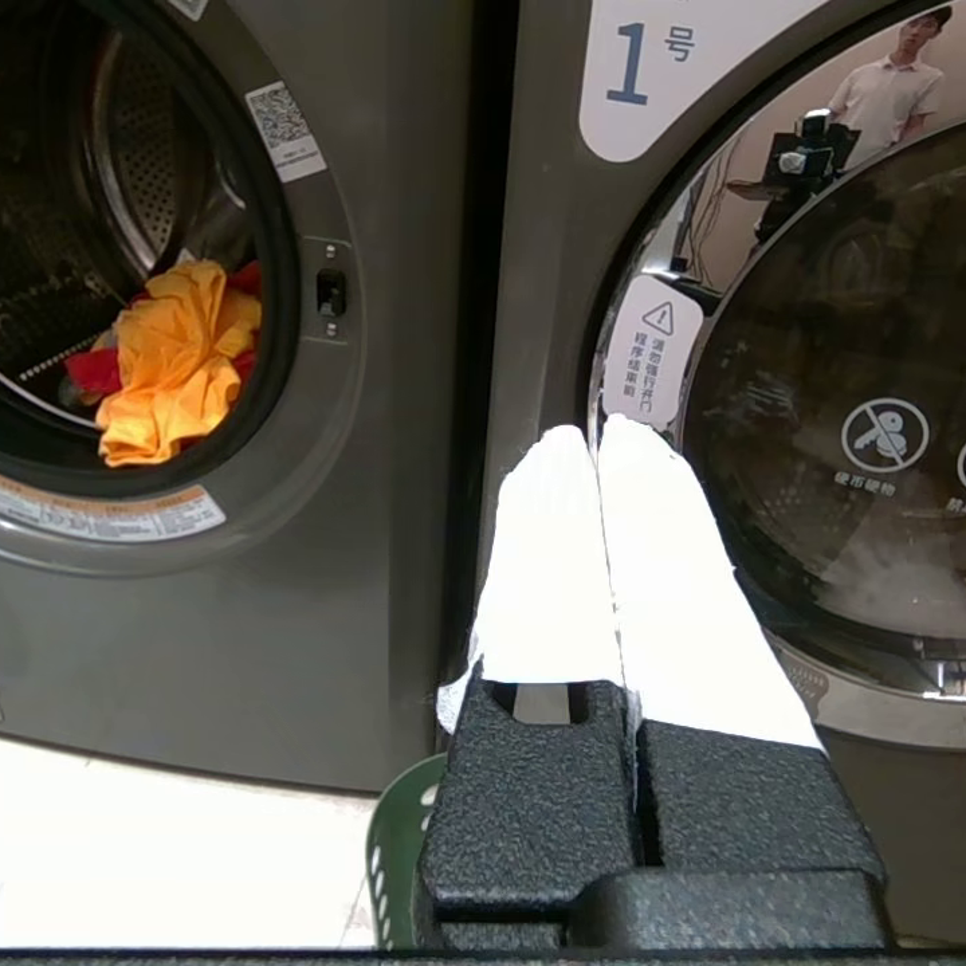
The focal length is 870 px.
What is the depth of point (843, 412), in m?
0.559
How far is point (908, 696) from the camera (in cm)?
64.9
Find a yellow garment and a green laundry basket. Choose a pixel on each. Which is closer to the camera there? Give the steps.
Yellow garment: pixel (188, 326), depth ≈ 82.0 cm
Green laundry basket: pixel (391, 843), depth ≈ 59.9 cm
Compare the depths: 59.9 < 82.0
Closer: green laundry basket
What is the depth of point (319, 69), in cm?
52.4
